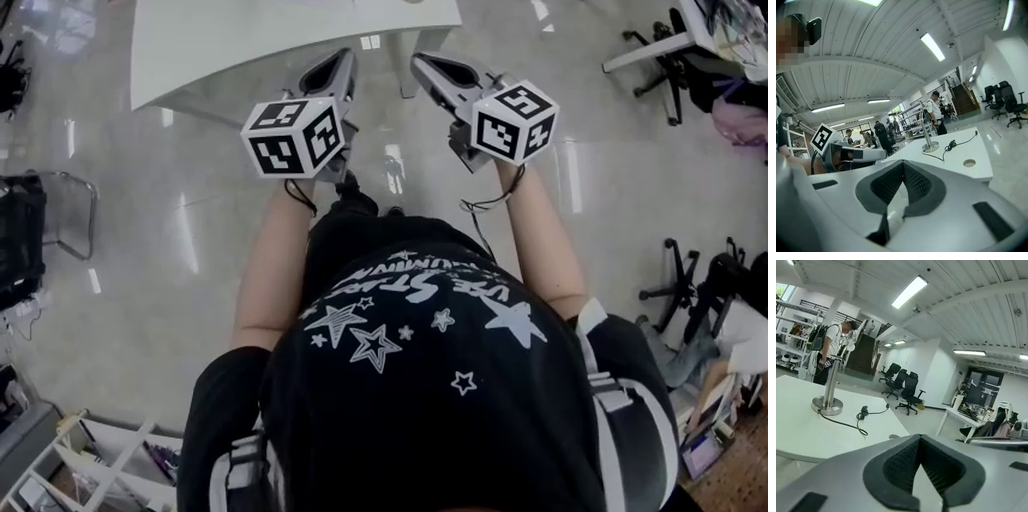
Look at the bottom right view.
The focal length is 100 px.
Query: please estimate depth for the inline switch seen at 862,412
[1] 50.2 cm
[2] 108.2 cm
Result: [1]
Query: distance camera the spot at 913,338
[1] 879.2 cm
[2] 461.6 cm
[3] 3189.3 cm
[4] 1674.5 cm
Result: [2]
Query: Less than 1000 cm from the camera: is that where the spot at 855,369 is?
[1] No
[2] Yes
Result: [2]
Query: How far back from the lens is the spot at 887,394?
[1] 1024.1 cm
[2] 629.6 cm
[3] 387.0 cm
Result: [3]
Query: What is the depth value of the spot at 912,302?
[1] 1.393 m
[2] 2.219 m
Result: [2]
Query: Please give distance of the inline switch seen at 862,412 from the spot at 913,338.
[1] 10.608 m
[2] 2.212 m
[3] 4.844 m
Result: [3]
